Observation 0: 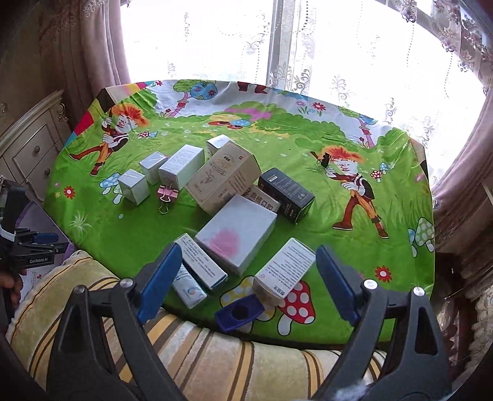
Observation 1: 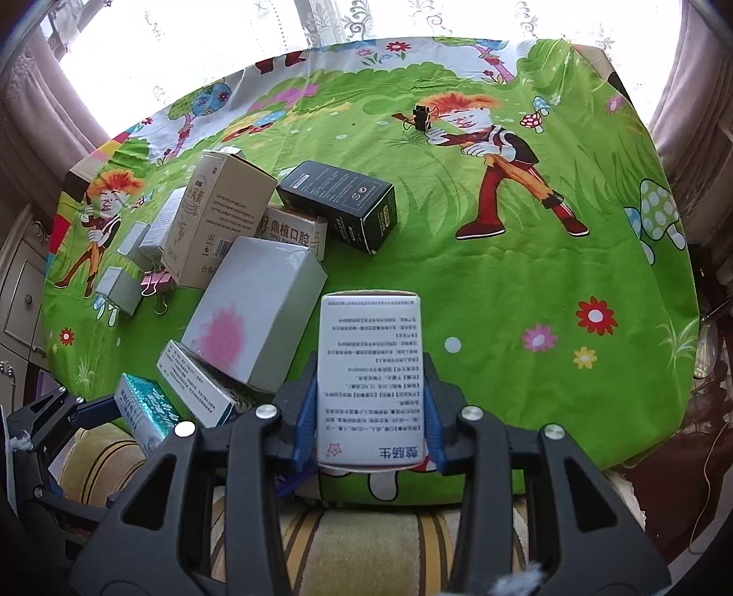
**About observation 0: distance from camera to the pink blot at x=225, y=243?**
0.212 meters, roughly.

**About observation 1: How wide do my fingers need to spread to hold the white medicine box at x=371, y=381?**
Something like 0.039 meters.

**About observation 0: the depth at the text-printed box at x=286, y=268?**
The camera is 0.188 meters from the text-printed box at x=286, y=268.

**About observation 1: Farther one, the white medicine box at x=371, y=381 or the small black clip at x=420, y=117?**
The small black clip is more distant.

